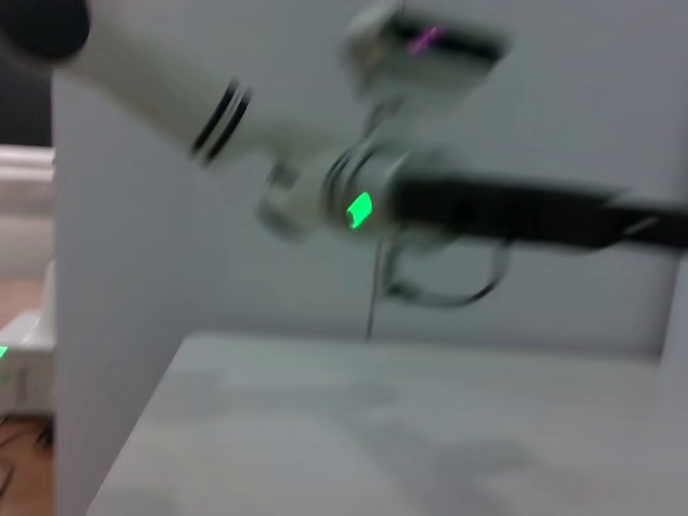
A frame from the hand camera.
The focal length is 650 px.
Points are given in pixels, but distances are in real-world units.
The distance of the spot at pixel (112, 501) from the spot at pixel (344, 342) is about 38.4 centimetres.
The spot at pixel (421, 373) lies at roughly 70.6 centimetres from the camera.
Of the pair the spot at pixel (112, 501) and the spot at pixel (604, 36), the one farther out is the spot at pixel (604, 36).
The distance separating the spot at pixel (635, 298) and the spot at pixel (113, 220) is roughly 64.1 centimetres.
As far as I can tell, the spot at pixel (642, 87) is 75.8 centimetres from the camera.
A string stretched from the spot at pixel (642, 87) to the spot at pixel (421, 373) would measure 41.6 centimetres.
